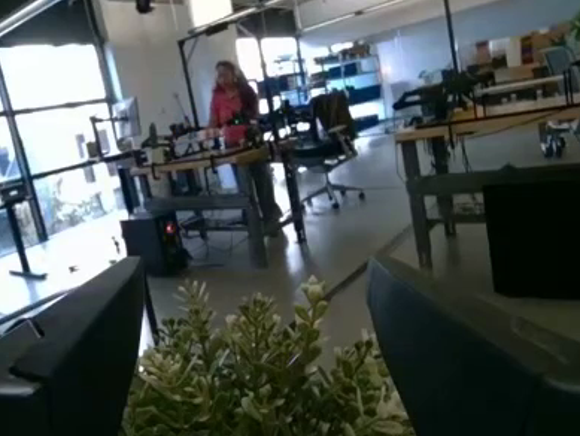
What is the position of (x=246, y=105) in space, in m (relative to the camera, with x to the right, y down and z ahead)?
(-0.307, -0.781, 3.350)

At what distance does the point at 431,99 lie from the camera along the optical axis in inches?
104.09

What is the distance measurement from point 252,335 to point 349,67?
461.5 centimetres

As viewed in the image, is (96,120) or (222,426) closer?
(222,426)

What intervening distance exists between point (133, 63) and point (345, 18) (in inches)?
79.76

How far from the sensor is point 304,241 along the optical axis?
370.7 centimetres

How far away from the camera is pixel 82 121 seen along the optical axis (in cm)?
431.5

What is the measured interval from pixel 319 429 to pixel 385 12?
15.916ft

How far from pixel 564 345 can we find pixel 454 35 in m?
4.986

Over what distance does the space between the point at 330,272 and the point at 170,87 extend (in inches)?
104.56

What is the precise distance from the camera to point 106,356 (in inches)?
3.03

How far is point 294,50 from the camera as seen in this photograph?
14.859ft

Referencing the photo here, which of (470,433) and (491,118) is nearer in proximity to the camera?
(470,433)

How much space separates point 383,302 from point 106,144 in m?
4.587

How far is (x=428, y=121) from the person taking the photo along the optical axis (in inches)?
100.67

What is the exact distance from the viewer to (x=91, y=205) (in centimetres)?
431.4

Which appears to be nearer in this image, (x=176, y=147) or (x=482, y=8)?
(x=176, y=147)

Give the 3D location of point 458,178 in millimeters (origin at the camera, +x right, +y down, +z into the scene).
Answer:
(861, -208, 2663)

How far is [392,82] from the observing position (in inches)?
179.64

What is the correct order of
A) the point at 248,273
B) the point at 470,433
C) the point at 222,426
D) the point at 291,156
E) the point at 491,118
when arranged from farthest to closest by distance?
the point at 291,156 → the point at 248,273 → the point at 491,118 → the point at 222,426 → the point at 470,433

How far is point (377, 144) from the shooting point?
464.6 cm

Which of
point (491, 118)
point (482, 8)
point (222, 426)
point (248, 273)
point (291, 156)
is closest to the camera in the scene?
point (222, 426)

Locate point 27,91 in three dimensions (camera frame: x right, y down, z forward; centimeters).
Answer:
(-232.3, -111.9, 400.7)
